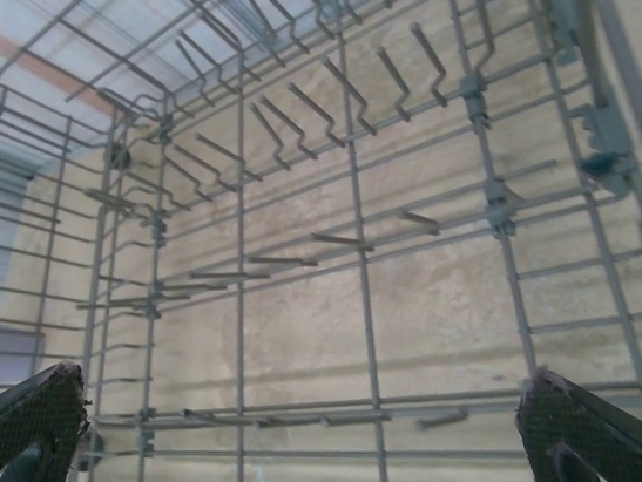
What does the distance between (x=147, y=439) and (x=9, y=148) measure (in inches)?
23.15

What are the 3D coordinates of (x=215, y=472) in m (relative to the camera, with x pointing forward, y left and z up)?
(0.368, 0.085, -0.186)

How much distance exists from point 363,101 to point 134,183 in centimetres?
32.3

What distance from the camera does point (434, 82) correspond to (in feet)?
1.143

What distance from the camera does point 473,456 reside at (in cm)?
26.7

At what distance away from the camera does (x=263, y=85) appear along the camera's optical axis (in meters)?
0.459

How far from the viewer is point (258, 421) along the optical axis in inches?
13.80

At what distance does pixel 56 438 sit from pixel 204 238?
1.242ft

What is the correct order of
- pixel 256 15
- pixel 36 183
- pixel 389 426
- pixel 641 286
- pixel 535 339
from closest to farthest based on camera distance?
1. pixel 641 286
2. pixel 535 339
3. pixel 389 426
4. pixel 256 15
5. pixel 36 183

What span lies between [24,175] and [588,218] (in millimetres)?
845

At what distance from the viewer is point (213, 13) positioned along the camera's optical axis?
1.553 feet

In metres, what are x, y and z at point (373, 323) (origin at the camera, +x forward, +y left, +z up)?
(0.328, -0.037, -0.058)

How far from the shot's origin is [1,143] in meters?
0.719

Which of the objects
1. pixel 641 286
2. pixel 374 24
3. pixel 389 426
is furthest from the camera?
pixel 374 24

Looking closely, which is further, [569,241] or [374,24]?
[374,24]

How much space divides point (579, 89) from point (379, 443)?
255 mm

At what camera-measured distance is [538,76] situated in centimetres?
30.9

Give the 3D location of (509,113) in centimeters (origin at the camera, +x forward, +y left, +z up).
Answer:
(30.9, -12.4, 8.4)

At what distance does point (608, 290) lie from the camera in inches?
10.07

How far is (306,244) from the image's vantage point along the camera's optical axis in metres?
0.381

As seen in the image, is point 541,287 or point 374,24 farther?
point 374,24

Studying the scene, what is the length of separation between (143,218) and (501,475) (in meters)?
0.421

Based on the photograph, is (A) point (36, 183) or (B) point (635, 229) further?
(A) point (36, 183)
